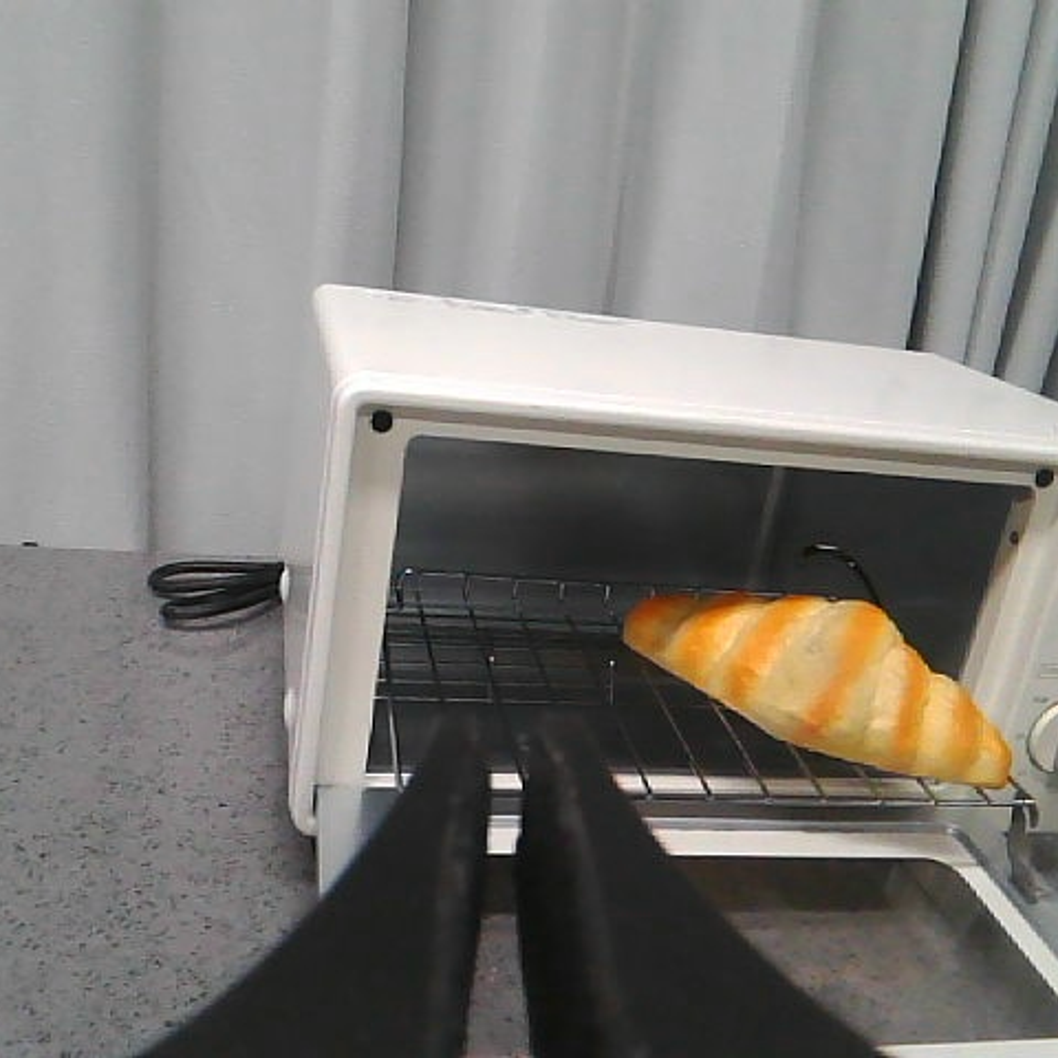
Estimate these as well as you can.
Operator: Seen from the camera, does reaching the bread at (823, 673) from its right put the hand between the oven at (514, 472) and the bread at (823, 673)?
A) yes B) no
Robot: B
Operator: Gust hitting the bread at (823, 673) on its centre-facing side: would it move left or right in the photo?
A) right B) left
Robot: A
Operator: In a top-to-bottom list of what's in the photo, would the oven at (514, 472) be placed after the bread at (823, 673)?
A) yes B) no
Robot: B
